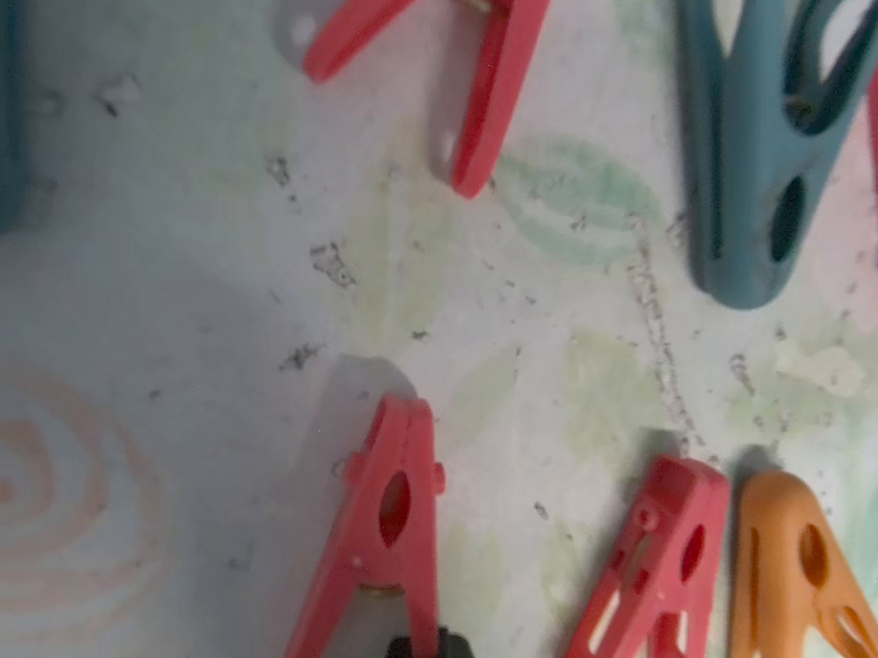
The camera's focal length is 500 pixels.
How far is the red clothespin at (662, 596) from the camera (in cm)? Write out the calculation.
Real span: about 2.3 cm
Edges: (596, 586), (712, 605)
Apparent span = sqrt((712 - 596)^2 + (605 - 586)^2) = 118 px
Distance from the camera = focal length * real span / apparent span = 500 * 2.3 / 118 = 9.7 cm
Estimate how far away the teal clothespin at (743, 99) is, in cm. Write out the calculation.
Real span: about 2.8 cm
Edges: (686, 77), (845, 138)
Apparent span = sqrt((845 - 686)^2 + (138 - 77)^2) = 170 px
Distance from the camera = focal length * real span / apparent span = 500 * 2.8 / 170 = 8.2 cm
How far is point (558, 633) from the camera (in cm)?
10.5
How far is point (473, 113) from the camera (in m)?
0.075
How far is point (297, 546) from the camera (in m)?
0.087
